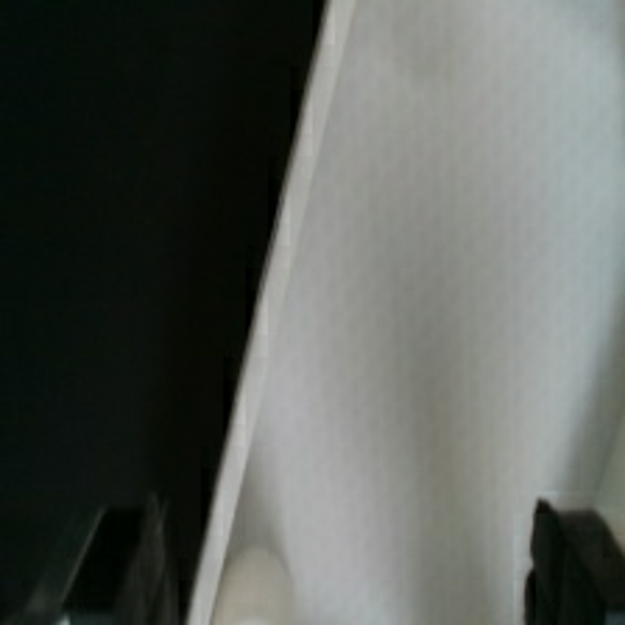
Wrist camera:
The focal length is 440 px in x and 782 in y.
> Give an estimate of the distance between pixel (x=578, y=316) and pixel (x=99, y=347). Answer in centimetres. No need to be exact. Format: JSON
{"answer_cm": 18}
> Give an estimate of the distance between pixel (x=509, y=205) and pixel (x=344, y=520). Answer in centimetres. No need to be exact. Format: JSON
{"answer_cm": 9}
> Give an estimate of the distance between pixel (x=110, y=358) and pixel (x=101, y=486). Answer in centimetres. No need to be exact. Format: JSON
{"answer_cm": 3}
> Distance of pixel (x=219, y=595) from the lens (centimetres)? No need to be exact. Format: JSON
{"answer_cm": 18}
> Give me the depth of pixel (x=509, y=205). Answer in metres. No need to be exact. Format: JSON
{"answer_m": 0.17}
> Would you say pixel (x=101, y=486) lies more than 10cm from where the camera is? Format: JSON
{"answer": true}
